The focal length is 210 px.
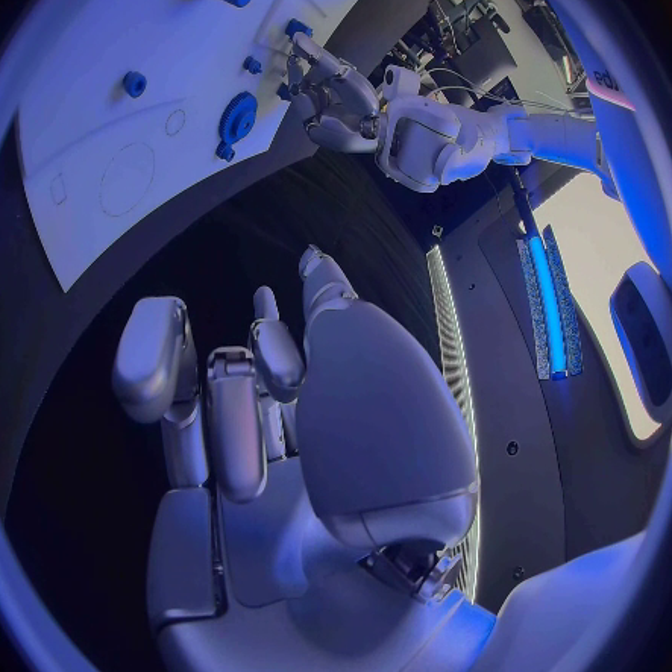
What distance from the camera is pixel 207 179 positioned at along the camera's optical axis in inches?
9.85

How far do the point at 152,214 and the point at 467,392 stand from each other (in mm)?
1750

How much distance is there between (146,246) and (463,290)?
2.289 metres

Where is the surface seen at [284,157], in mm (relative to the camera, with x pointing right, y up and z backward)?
(-139, 405, -481)

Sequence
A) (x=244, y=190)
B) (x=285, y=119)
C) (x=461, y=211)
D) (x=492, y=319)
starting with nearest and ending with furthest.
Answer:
(x=285, y=119)
(x=244, y=190)
(x=492, y=319)
(x=461, y=211)

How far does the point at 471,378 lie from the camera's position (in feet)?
4.523

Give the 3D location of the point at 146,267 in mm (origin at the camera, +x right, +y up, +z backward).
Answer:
(-278, 82, -214)

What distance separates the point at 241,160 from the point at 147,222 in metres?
0.188

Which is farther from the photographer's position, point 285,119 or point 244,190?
point 244,190

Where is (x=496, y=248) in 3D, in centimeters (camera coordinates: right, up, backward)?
(170.5, 73.1, -172.0)

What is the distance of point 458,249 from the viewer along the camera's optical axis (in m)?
2.185

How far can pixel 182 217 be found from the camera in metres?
0.247

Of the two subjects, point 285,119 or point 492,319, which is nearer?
point 285,119

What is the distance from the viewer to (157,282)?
235 mm

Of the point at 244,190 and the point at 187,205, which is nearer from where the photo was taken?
the point at 187,205

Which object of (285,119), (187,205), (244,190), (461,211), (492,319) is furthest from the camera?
(461,211)

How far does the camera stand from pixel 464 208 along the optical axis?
2.257 m

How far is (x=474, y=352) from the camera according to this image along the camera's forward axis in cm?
145.6

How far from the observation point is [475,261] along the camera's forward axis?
6.187 ft

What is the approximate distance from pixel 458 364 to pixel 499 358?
341mm

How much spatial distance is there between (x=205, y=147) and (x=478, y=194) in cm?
315.8

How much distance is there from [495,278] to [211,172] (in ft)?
7.165

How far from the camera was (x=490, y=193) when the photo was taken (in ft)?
6.938
